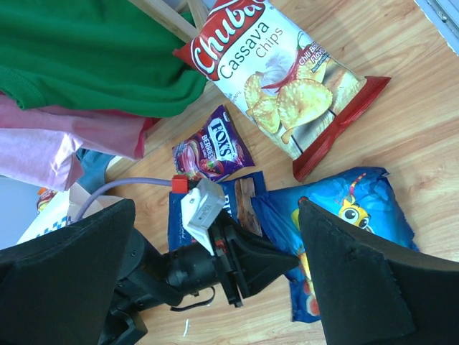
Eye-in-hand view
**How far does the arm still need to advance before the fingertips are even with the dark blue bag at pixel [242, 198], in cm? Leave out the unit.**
17.6

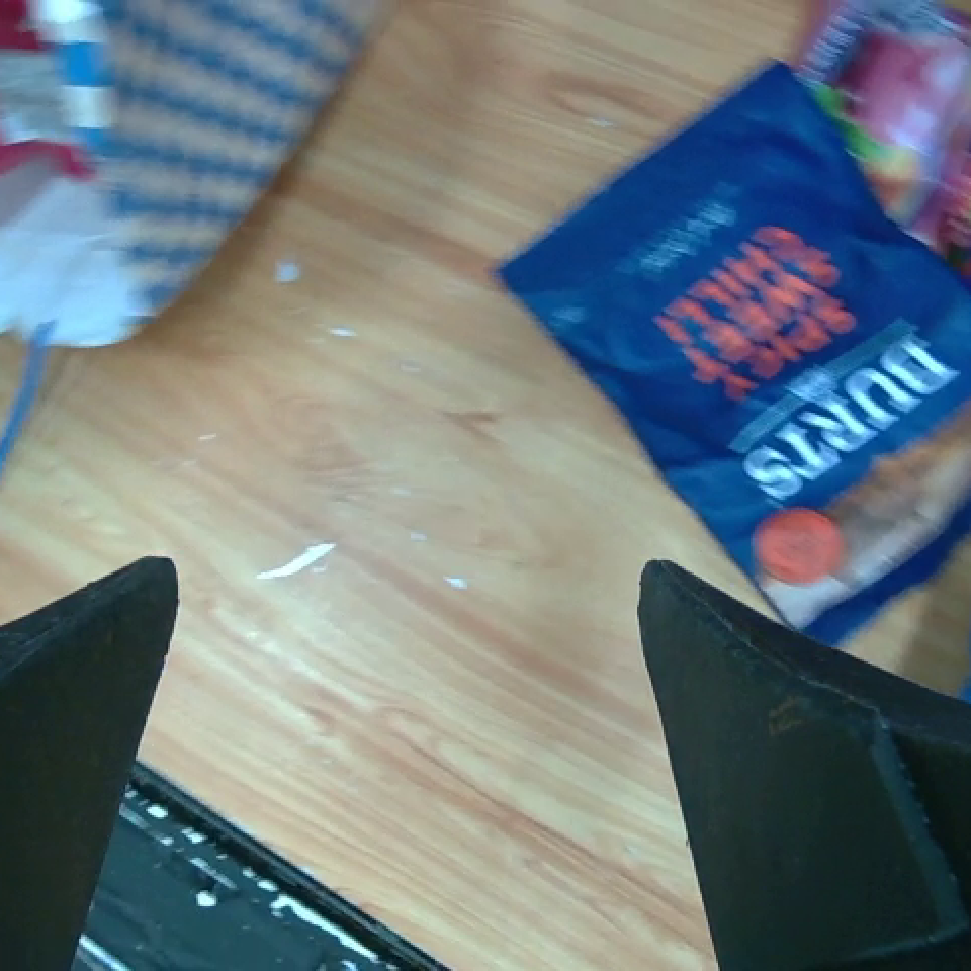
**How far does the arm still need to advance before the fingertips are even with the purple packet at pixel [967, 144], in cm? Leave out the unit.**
20.2

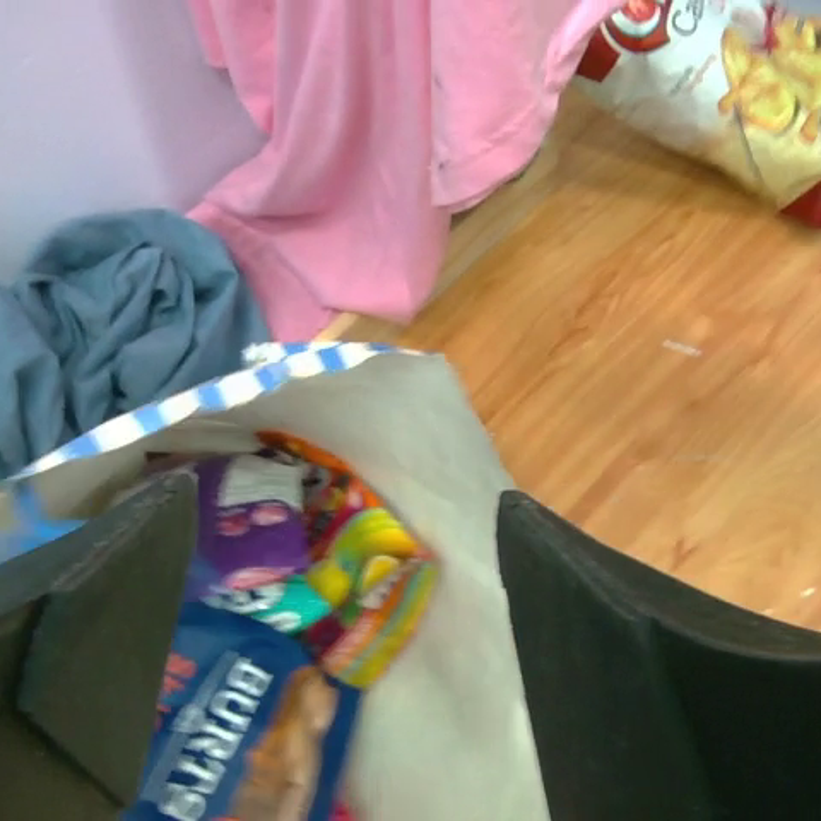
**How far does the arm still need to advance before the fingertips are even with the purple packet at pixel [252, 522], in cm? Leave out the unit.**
10.0

